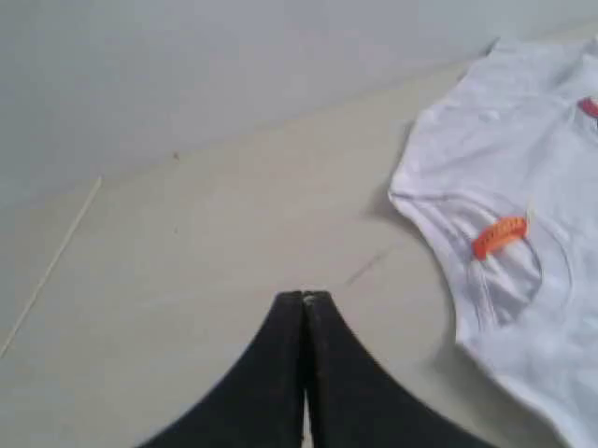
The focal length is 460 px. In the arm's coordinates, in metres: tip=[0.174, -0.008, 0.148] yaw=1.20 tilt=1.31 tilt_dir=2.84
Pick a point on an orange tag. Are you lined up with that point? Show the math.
Orange tag: at (509, 229)
Going straight down, the gripper lands: below the picture
Offset right in the picture ~ 0.122 m
Offset up in the picture ~ 0.199 m
Picture right, in the arm's axes = (cos(yaw), sin(yaw)) = (cos(1.20), sin(1.20)) = (0.362, 0.932)
Picture up, in the arm's axes = (-sin(yaw), cos(yaw)) = (-0.932, 0.362)
Move = offset right * picture right + offset up * picture up = 0.122 * (0.362, 0.932) + 0.199 * (-0.932, 0.362) = (-0.141, 0.186) m
Goal = tip + move = (0.174, -0.008) + (-0.141, 0.186) = (0.033, 0.178) m
Length of the move = sqrt((-0.141)**2 + 0.186**2) = 0.233 m
Lined up (within 0.02 m)? 0.233 >= 0.02, so no
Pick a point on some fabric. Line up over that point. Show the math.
Fabric: at (505, 147)
Going straight down, the gripper lands: below the picture
Offset right in the picture ~ 0.166 m
Offset up in the picture ~ 0.332 m
Picture right, in the arm's axes = (cos(yaw), sin(yaw)) = (cos(1.20), sin(1.20)) = (0.362, 0.932)
Picture up, in the arm's axes = (-sin(yaw), cos(yaw)) = (-0.932, 0.362)
Move = offset right * picture right + offset up * picture up = 0.166 * (0.362, 0.932) + 0.332 * (-0.932, 0.362) = (-0.249, 0.275) m
Goal = tip + move = (0.174, -0.008) + (-0.249, 0.275) = (-0.075, 0.267) m
Length of the move = sqrt((-0.249)**2 + 0.275**2) = 0.371 m
Lined up before moving (within 0.02 m)? 0.371 >= 0.02, so no
